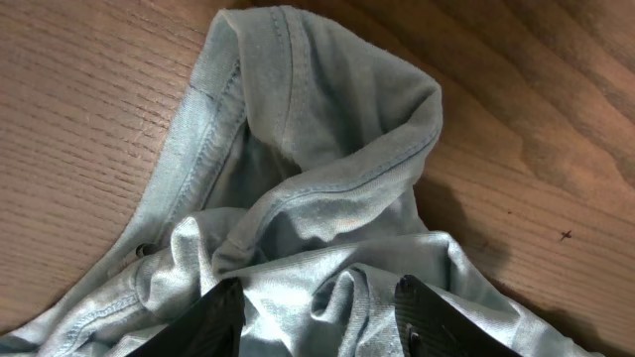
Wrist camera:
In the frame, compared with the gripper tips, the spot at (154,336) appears lower.
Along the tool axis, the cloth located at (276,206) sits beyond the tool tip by 1 centimeter.
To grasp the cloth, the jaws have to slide left.
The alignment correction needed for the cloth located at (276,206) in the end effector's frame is 0.012 m left and 0.024 m up.
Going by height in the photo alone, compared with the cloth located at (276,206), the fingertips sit lower.
